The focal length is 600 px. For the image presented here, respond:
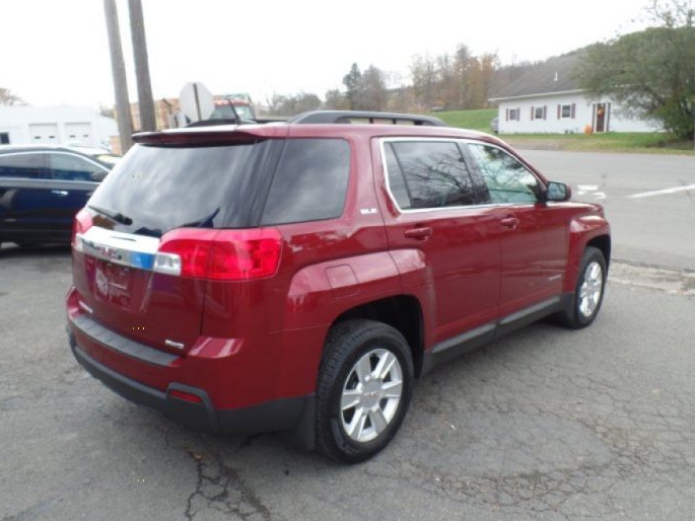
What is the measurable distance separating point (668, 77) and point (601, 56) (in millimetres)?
4119

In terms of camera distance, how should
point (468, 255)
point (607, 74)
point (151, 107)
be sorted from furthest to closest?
1. point (607, 74)
2. point (151, 107)
3. point (468, 255)

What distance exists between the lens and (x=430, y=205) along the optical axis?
3.62 metres

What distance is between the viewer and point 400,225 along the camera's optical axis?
11.0ft

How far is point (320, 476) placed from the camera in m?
3.14

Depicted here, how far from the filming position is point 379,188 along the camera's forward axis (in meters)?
3.32

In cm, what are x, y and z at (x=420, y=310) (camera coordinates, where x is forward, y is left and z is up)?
(351, -43, -29)

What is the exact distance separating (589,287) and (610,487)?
2.66 m

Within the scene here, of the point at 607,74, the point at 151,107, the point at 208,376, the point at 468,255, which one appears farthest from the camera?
the point at 607,74

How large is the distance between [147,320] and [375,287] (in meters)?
1.16

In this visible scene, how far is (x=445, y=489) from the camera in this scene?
3.02 m

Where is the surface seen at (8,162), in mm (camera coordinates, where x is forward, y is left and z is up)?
(8853, 5027, 1451)

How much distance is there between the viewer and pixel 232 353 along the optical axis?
2679mm

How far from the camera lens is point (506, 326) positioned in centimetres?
431

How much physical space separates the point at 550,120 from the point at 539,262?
2014 inches

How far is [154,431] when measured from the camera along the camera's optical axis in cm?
360

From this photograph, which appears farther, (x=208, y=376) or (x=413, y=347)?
(x=413, y=347)

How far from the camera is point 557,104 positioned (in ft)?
166

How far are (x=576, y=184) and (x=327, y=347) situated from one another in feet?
48.0

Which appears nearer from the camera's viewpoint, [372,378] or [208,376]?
[208,376]

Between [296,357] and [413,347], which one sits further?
[413,347]

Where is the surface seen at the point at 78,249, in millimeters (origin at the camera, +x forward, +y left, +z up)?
(3448, 1556, 61)

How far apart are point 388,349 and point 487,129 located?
193ft
